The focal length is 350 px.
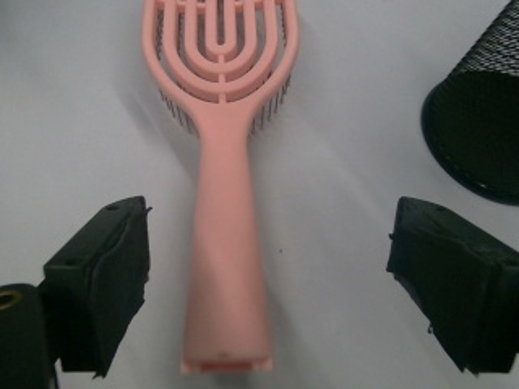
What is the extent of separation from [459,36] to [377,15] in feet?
0.178

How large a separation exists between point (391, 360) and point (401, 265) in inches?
2.86

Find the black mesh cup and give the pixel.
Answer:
[511, 122]

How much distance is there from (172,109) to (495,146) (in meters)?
0.166

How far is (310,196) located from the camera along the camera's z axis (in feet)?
0.560

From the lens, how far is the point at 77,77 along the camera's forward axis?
0.184m

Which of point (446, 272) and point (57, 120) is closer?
point (446, 272)

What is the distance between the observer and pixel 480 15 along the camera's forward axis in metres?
0.244

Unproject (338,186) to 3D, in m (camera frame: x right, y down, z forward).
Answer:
(0.038, -0.004, 0.175)

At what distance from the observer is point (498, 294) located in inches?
2.64

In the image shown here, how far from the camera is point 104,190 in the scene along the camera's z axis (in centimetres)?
15.9

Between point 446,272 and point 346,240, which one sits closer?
point 446,272

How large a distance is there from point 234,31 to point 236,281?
0.116 meters

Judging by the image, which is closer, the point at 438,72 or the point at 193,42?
the point at 193,42

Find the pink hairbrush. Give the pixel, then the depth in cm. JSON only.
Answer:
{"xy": [226, 243], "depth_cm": 12.3}

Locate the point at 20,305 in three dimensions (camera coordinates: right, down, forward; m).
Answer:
(-0.042, 0.019, 0.058)

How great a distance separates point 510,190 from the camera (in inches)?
6.93

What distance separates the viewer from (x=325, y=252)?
0.526 feet

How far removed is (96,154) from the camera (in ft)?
0.546
